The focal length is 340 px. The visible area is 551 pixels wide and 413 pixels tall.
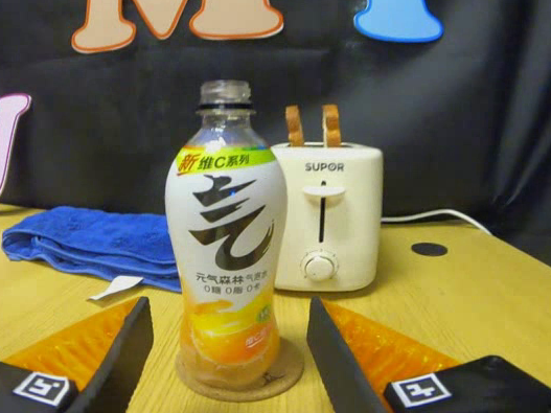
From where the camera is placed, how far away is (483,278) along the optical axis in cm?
35.3

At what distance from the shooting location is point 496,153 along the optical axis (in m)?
0.54

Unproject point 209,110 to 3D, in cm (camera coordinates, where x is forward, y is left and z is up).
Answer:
(15.7, 3.2, 5.4)

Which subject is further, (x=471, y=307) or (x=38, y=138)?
(x=38, y=138)

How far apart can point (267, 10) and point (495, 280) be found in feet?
1.94

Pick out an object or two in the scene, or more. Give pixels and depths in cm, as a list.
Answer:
- round brown cork coaster [287, 373]: 21.6 cm

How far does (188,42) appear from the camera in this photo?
1.683 feet

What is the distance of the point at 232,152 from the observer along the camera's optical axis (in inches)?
5.78

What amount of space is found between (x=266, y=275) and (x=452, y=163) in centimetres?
52.3

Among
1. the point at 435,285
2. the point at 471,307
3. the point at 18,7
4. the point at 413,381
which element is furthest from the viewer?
the point at 18,7

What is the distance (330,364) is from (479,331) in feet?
0.73

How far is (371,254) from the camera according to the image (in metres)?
0.33

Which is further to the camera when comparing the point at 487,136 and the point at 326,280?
the point at 487,136

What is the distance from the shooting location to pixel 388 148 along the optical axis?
559 mm

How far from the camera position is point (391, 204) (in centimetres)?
59.2

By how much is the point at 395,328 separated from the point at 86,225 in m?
0.45

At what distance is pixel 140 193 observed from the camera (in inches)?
24.21

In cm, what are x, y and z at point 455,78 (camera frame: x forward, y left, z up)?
(51.4, -33.9, 24.8)
